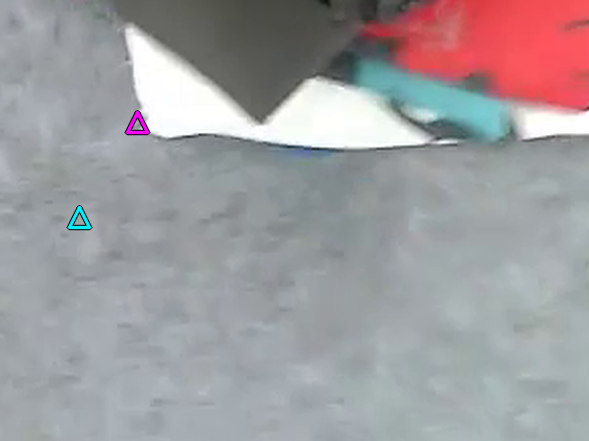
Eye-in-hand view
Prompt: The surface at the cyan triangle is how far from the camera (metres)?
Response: 0.341 meters

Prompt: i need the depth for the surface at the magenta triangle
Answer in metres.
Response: 0.313 meters

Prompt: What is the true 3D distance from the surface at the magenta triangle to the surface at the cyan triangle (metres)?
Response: 0.050 meters

